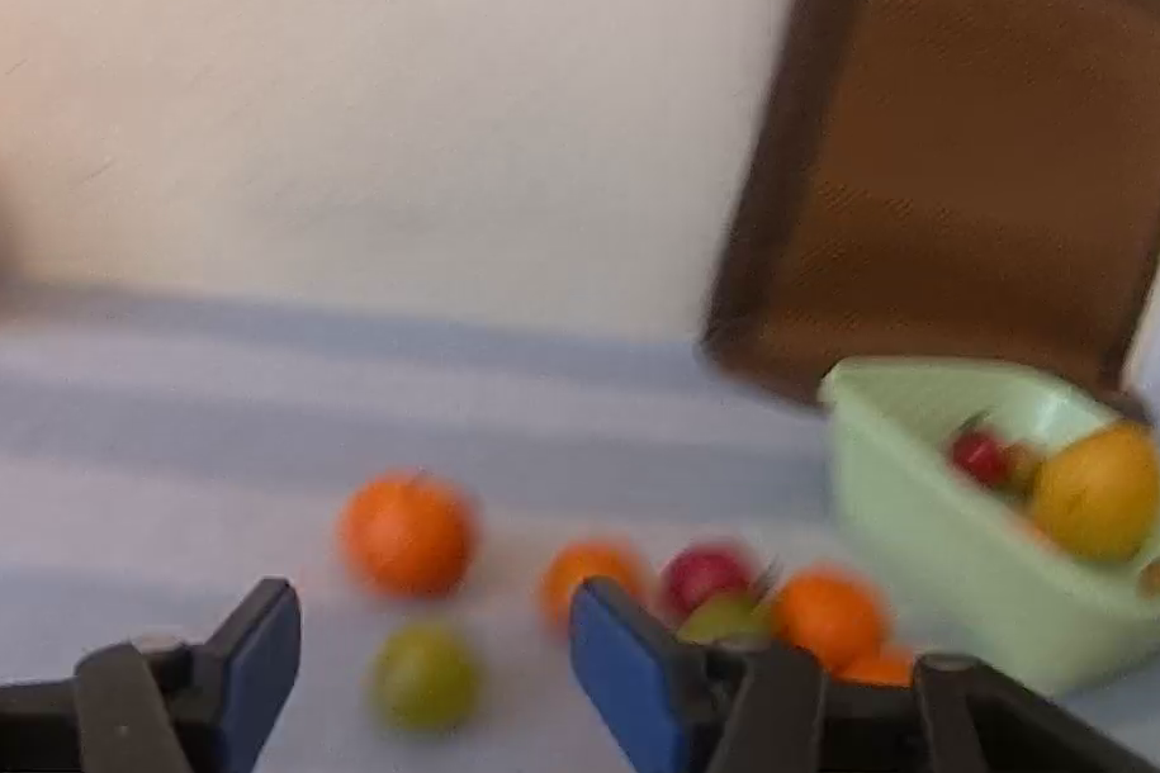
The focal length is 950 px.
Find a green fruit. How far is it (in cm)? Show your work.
Location: (422, 676)
Edge pixels: (370, 678), (484, 678)
Size in the image = 484 − 370 = 114 px
Actual size ≈ 2.8 cm
Distance = focal length × actual size / size in the image = 950 × 2.8 / 114 = 23.3 cm
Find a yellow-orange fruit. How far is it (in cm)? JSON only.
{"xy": [1097, 491], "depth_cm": 32.0}
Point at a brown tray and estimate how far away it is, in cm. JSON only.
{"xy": [970, 131], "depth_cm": 47.7}
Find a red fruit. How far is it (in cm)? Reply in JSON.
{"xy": [705, 578], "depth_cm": 27.5}
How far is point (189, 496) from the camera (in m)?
0.30
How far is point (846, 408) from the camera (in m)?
0.33
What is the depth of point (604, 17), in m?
0.44
